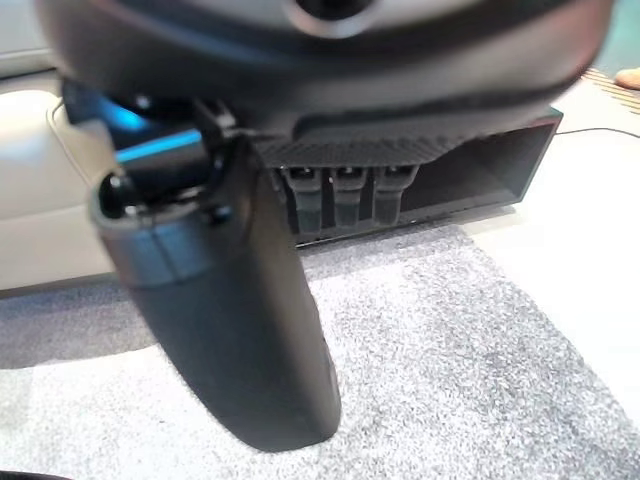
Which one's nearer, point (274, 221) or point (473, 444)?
Point (274, 221).
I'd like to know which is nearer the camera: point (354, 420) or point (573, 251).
Point (354, 420).
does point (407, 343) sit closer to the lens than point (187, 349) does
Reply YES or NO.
NO.
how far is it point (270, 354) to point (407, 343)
436 millimeters.
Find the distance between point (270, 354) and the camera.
72 millimeters.
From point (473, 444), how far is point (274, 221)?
435 millimeters.
